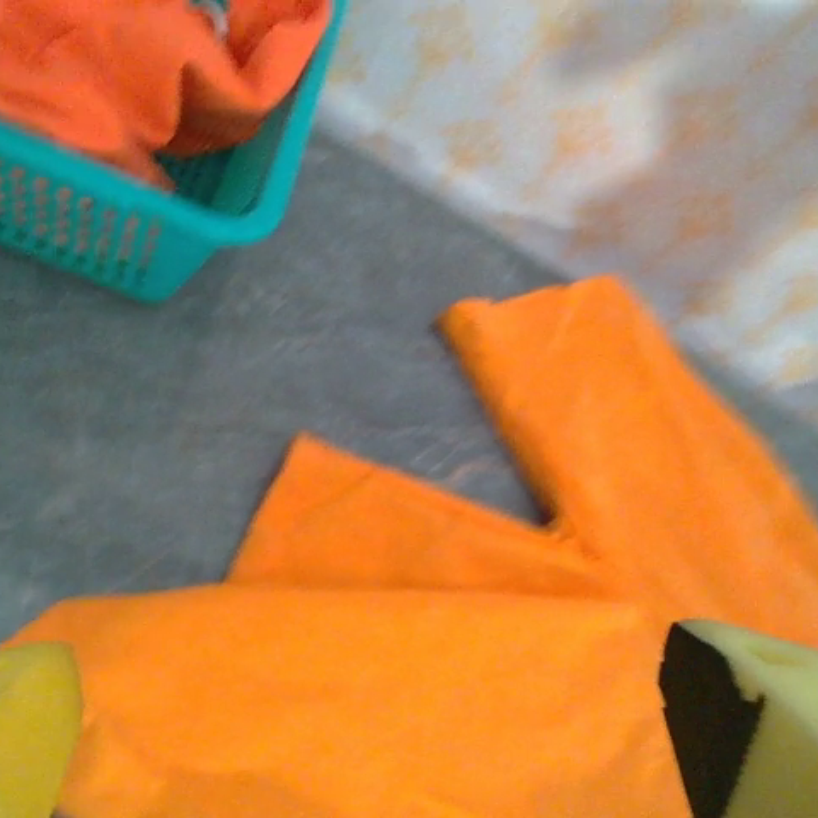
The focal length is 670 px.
<question>In this image, would the teal basket at [75, 203] be right or left of the orange cloth at [503, 597]?
a) left
b) right</question>
<answer>a)</answer>
<question>Say the robot moves its gripper 40 centimetres forward in the direction it's pointing. Would the fingertips end up short of where they'd be level with the orange cloth at [503, 597]?
a) Yes
b) No</question>
<answer>b)</answer>
<question>Up or down: which image direction moves the gripper toward the teal basket at [75, 203]?
a) up
b) down</question>
<answer>a)</answer>
<question>which way does the orange cloth at [503, 597] move in the image to get to the teal basket at [75, 203], up or down?
a) down
b) up</question>
<answer>b)</answer>
<question>Moving 10 centimetres along the pointing direction, do the gripper's fingertips overshoot the teal basket at [75, 203]?
a) No
b) Yes</question>
<answer>a)</answer>
